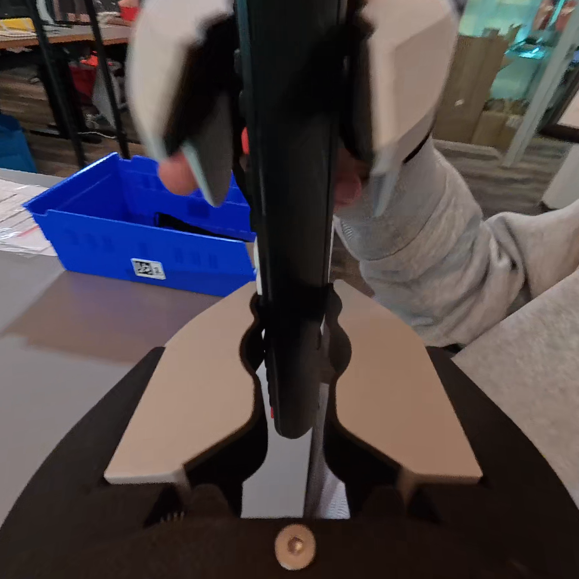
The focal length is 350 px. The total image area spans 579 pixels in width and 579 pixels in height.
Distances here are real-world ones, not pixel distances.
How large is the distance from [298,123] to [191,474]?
76mm

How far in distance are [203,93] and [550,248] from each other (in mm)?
325

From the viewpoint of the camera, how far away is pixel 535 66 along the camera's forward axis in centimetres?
400.6

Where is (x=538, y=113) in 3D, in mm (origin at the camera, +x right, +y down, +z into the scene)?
(2336, -1634, 3268)

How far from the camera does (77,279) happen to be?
19.63 inches

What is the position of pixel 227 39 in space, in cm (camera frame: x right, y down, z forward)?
(-1.5, -6.0, 8.9)

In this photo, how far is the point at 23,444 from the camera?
31.4 centimetres

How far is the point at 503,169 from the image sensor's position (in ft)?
11.434

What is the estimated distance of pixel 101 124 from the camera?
128.91 inches

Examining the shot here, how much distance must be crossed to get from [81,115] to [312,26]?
147.52 inches

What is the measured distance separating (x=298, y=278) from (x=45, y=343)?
418mm

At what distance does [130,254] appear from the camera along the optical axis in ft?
1.531

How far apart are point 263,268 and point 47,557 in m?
0.076

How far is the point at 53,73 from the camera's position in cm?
101.8

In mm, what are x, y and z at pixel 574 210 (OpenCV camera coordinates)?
(245, -66, 293)

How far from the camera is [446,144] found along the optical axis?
4019 millimetres

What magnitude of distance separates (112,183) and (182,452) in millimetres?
636

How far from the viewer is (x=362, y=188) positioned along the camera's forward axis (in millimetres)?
187
